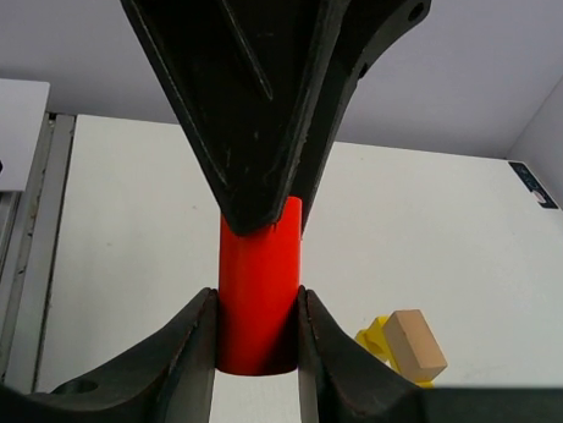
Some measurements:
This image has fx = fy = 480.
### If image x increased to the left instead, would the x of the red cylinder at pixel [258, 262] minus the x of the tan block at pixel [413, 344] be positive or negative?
positive

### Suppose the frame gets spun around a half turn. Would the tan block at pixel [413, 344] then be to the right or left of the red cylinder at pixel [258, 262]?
left

